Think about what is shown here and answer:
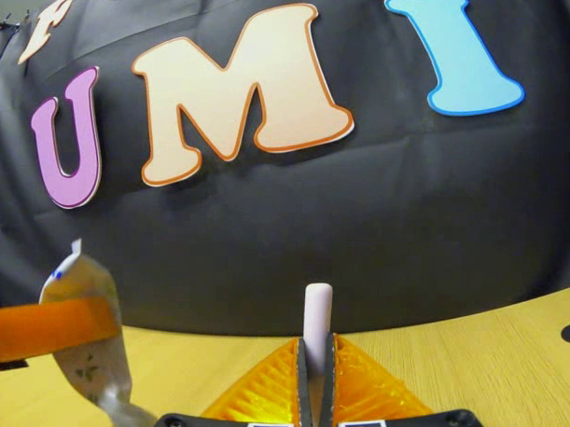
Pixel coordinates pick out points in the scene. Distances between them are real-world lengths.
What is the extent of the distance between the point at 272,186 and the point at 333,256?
150 mm

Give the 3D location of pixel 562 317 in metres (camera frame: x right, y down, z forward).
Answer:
(0.368, 0.164, 0.247)

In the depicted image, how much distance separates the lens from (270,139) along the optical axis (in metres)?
0.45

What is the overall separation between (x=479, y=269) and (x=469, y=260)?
2.7 centimetres

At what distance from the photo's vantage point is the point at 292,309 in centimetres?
46.5

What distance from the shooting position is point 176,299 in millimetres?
525

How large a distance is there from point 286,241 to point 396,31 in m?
0.44

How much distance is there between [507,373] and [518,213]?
0.27 m

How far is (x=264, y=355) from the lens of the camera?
408 millimetres

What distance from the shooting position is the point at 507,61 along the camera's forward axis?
325 mm

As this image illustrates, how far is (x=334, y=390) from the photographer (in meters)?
0.09

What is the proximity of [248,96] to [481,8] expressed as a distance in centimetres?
47.2

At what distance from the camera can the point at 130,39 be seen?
479 mm

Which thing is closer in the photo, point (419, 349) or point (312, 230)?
point (419, 349)

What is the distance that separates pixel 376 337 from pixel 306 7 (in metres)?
0.64

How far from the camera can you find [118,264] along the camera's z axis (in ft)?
1.82

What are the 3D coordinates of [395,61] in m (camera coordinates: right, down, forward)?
(0.166, -0.274, 0.391)

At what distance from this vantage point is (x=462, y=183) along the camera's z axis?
1.222ft

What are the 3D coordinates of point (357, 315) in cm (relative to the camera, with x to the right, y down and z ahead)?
(11.1, 18.3, 43.6)

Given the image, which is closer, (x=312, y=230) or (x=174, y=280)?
(x=312, y=230)

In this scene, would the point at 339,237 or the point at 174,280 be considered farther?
the point at 174,280
